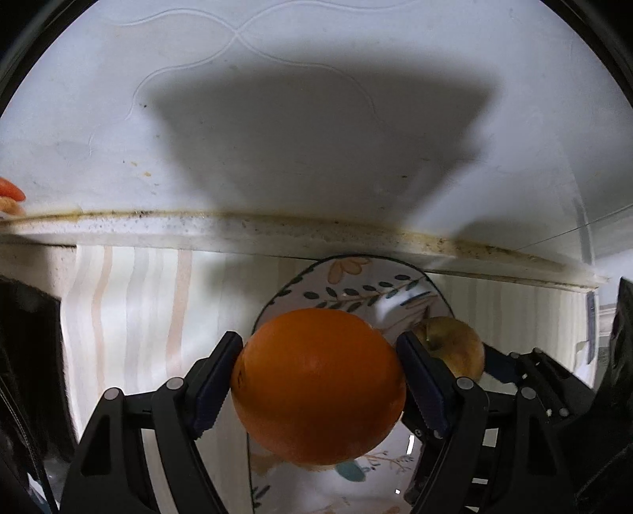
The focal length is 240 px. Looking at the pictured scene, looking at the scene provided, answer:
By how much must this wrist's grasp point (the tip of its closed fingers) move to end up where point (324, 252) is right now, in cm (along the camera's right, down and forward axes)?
(0.4, -4.5, 3.4)

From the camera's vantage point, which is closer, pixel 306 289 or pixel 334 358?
pixel 334 358

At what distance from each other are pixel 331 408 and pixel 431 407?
36 millimetres

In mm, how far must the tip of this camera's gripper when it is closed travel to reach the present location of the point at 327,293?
43

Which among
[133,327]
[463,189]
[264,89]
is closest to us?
[264,89]

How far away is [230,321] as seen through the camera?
16.6 centimetres

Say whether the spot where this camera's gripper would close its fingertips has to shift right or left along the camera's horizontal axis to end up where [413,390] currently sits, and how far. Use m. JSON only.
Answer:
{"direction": "right", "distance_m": 0.039}

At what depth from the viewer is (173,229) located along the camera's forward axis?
134mm

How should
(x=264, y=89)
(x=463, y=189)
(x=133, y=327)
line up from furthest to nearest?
(x=133, y=327) > (x=463, y=189) > (x=264, y=89)

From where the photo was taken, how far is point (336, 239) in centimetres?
14.9

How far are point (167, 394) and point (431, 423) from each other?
0.092 m

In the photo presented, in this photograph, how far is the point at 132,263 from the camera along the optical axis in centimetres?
15.8

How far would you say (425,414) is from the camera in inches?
2.85

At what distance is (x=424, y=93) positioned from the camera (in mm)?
49

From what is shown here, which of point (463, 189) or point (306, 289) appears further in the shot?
point (306, 289)

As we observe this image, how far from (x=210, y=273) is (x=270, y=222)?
0.066 metres

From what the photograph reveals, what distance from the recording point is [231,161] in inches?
3.40

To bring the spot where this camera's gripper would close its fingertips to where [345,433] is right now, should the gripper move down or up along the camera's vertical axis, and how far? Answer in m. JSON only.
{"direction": "down", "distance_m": 0.024}

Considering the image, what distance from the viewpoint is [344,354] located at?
0.267 feet

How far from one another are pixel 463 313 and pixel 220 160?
22.7 cm

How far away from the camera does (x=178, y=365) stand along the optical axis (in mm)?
151

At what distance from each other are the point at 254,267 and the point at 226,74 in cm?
14.2

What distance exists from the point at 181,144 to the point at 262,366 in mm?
88

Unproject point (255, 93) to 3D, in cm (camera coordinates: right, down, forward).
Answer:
(-1.8, -4.9, 5.3)

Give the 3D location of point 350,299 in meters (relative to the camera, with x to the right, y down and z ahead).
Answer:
(0.023, 0.023, 0.174)

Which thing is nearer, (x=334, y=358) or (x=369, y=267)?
(x=334, y=358)

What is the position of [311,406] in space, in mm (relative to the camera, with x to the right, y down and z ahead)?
(-2, 46, 71)
